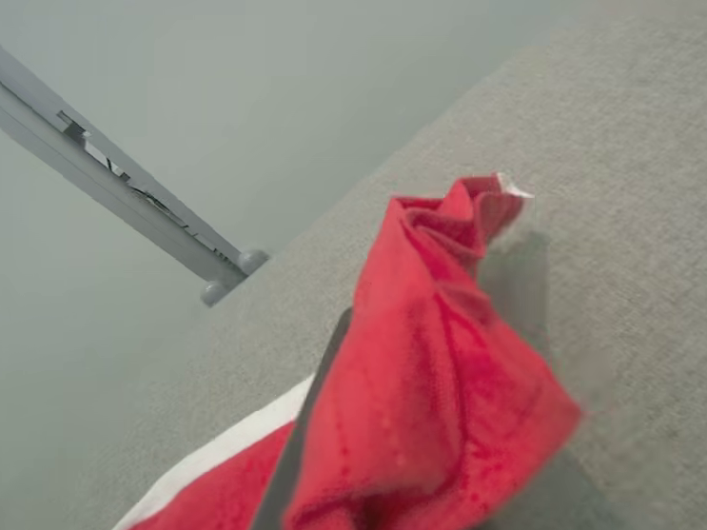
From the lens, the spot at (27, 434) is about 27.4 inches away.
The camera sees the spot at (86, 199) at a depth of 22.1 inches.
The spot at (27, 434) and the spot at (572, 32) are 33.2 inches apart.
The camera is separated from the spot at (473, 112) by 11.2 inches.
